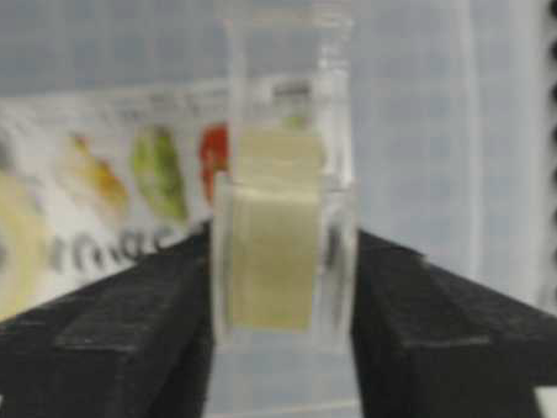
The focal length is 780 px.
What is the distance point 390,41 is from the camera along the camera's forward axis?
0.193m

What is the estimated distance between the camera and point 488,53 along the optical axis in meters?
0.193

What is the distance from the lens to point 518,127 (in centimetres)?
19.6

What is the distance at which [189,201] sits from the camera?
196mm

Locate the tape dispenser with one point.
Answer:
(281,229)

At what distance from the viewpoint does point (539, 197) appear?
0.199 meters

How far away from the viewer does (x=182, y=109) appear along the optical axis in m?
0.193

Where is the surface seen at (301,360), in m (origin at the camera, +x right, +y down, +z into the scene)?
(0.006, 0.040, 0.208)

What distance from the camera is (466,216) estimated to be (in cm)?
20.1

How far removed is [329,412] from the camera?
20.9 cm

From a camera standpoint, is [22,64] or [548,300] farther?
[548,300]

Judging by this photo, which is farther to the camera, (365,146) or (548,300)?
(548,300)

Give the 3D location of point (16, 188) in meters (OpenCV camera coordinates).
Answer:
(-0.064, -0.005, 0.194)

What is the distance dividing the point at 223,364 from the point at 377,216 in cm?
5.6

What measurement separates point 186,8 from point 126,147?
37 millimetres

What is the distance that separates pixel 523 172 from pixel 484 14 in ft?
0.133

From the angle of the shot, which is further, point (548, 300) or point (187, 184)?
point (548, 300)

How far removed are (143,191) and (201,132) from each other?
0.068 ft
